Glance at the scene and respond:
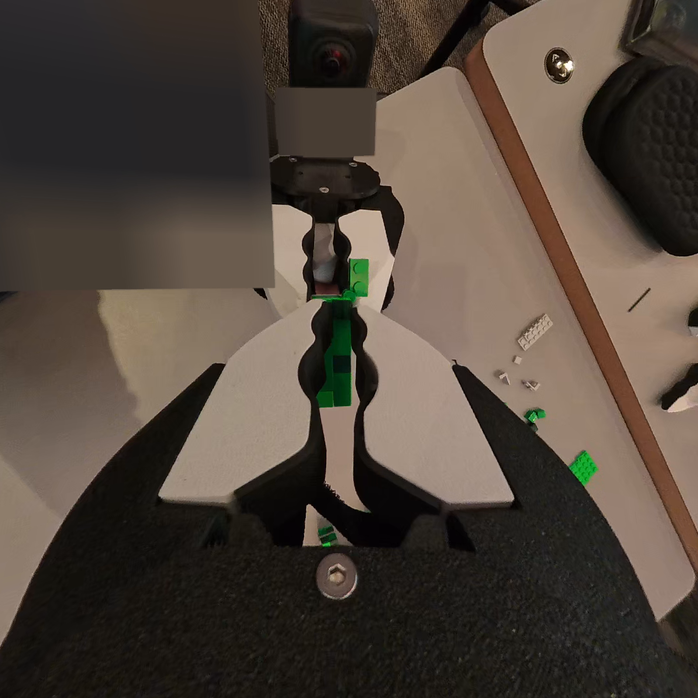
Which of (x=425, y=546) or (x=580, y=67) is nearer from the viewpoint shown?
(x=425, y=546)

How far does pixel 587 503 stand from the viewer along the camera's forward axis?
65 mm

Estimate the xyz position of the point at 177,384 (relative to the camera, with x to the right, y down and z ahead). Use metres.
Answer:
(-0.163, 0.033, 0.332)

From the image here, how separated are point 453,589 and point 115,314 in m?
0.352

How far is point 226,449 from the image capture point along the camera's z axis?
0.236 ft

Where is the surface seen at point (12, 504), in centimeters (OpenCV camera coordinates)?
(-29.7, 13.6, 31.1)

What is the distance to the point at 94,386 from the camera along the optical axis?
31.5 centimetres

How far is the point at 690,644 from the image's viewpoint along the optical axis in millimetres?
1535

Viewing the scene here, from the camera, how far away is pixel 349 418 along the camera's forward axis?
1.236 feet

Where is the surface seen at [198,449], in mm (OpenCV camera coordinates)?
(-31, 20, 72)

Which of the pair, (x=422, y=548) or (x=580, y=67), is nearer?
(x=422, y=548)

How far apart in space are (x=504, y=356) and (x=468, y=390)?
0.357 metres

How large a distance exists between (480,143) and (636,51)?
19.0 cm

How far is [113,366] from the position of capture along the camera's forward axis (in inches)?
12.49

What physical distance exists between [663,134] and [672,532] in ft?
1.652

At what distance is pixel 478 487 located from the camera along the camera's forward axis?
67 mm

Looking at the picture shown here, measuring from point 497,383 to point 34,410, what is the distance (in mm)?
462

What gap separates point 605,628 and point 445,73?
45.4 centimetres

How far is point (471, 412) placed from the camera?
0.082m

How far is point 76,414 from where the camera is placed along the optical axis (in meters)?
0.315
